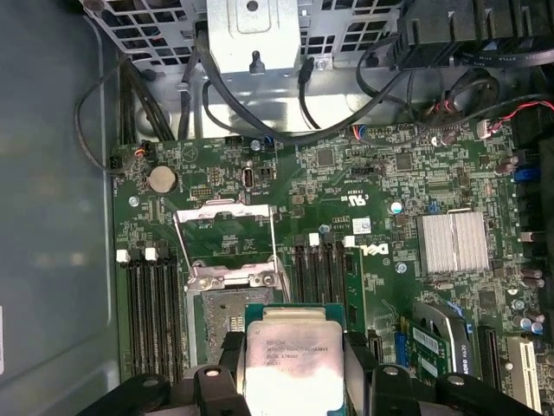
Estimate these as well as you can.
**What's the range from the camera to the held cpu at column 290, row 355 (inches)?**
approx. 5.9 inches

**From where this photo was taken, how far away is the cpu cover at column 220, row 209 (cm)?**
approx. 20.9 centimetres

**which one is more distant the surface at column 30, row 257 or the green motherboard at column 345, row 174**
the green motherboard at column 345, row 174

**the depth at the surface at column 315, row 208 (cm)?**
approx. 25.6 centimetres

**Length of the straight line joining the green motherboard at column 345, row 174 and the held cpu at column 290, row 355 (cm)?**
approx. 14.7 centimetres

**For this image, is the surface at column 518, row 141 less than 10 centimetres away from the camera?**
no

